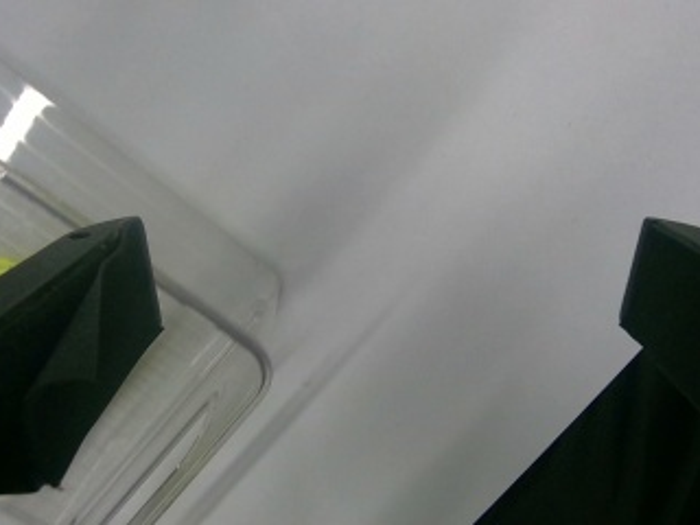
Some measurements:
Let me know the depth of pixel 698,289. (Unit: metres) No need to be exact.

0.07

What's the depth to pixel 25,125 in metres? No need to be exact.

0.16

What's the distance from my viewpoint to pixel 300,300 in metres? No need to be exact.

0.19

